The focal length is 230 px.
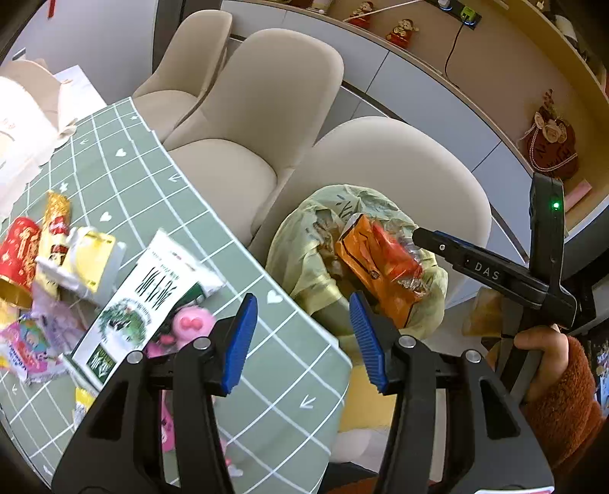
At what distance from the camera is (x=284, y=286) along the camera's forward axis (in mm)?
242

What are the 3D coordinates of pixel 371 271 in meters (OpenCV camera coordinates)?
(0.077, 0.032, 0.251)

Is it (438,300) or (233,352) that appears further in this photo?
(438,300)

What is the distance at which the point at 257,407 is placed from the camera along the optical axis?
164 mm

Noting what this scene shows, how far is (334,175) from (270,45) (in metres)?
0.571

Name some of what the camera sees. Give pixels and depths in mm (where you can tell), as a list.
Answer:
- white-and-green printed packet (149, 296): 158 mm
- yellow-and-white carton (91, 262)
- green grid-patterned table (152, 198): 228 mm
- red can (17, 251)
- orange packet (365, 266): 255 mm

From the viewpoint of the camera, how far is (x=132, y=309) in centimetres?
14.7

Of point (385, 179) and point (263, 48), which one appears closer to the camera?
point (385, 179)

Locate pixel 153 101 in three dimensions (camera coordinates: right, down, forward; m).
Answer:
(-0.705, -0.676, 0.794)

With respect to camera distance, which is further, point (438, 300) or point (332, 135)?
point (332, 135)

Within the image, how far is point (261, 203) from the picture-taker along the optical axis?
2.368 ft

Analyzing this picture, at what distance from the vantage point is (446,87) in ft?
1.494

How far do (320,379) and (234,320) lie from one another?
0.488ft

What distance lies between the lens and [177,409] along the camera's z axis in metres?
0.044

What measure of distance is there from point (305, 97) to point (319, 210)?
480mm

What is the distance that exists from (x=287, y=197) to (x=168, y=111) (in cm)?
87.8

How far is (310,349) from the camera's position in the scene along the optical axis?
0.677ft

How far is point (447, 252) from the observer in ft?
0.569
